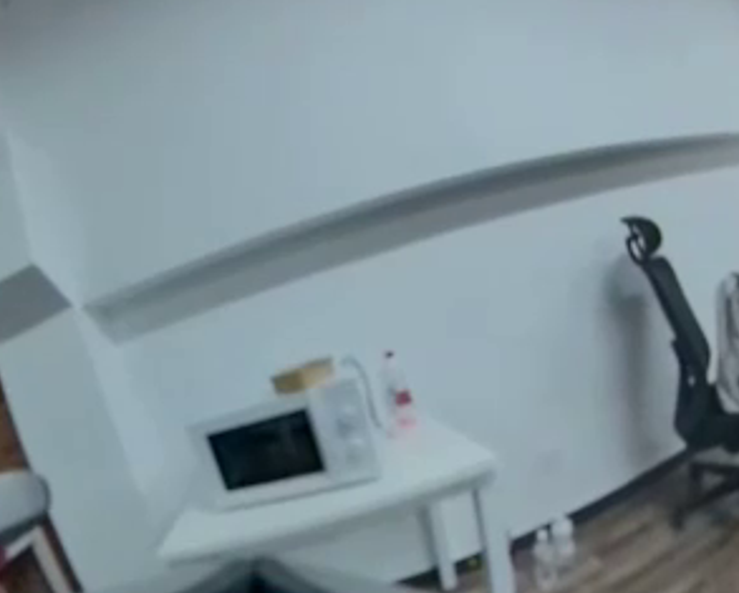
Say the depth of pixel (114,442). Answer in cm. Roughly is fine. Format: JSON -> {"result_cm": 95}
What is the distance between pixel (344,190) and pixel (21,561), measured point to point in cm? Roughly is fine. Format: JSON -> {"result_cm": 206}
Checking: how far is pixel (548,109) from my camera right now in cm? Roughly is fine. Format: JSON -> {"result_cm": 143}
